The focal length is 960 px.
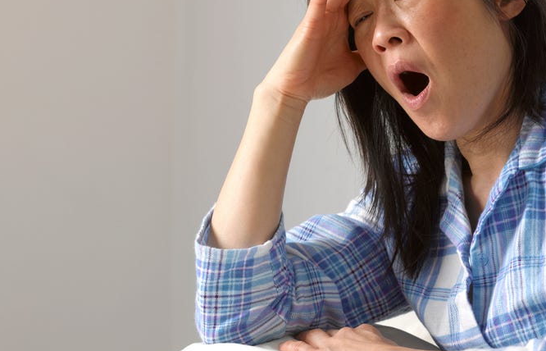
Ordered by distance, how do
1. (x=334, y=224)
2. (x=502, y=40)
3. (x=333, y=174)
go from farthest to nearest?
(x=333, y=174) → (x=334, y=224) → (x=502, y=40)

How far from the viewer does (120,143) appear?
289 centimetres

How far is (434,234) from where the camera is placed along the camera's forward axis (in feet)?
4.10

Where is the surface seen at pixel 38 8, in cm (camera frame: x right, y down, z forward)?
(-65, -47, 272)

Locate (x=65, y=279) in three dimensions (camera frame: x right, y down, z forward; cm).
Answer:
(-59, 30, 281)

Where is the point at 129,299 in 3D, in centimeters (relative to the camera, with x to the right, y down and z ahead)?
(-43, 38, 293)

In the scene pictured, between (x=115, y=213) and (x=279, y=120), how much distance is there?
1.71 meters

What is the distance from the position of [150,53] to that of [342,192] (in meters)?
0.84

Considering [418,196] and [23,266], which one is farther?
[23,266]

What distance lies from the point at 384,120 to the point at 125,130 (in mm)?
1676

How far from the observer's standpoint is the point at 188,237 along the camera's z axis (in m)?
2.98

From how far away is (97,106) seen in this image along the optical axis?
9.32ft

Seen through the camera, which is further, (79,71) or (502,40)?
(79,71)

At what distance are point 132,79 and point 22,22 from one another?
0.36 metres

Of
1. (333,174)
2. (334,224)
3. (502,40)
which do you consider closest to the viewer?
(502,40)

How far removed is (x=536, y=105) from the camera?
1.12 metres

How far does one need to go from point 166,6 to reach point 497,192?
1999 mm

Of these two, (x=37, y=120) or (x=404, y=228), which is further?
(x=37, y=120)

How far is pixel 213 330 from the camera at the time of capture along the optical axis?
1.21m

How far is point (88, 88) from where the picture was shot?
2.82 meters

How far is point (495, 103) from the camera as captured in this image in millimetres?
1154

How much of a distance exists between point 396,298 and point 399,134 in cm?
23

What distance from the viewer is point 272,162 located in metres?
1.26
